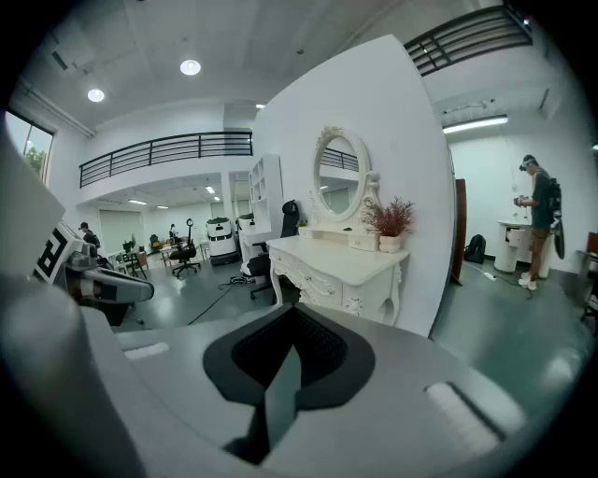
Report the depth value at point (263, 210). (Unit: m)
about 2.327 m
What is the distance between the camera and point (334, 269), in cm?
about 52.2 cm
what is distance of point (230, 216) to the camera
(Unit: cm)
about 358.0 cm
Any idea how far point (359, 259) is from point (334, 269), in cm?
about 15.4 cm
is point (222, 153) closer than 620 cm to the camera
yes
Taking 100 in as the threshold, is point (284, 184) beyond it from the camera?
no
